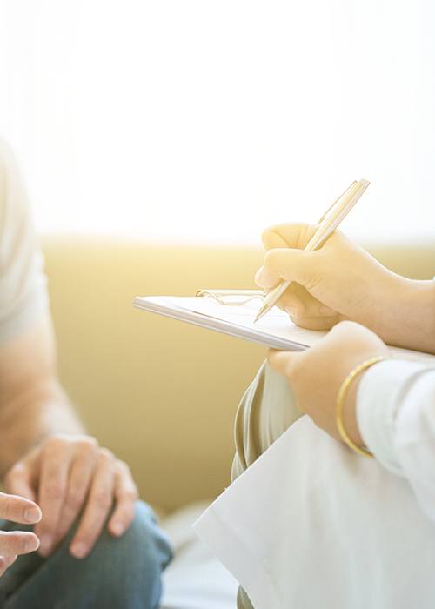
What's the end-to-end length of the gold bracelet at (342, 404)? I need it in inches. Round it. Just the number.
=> 2
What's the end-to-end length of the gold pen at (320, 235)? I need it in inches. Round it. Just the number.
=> 6
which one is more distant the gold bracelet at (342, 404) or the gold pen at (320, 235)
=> gold pen
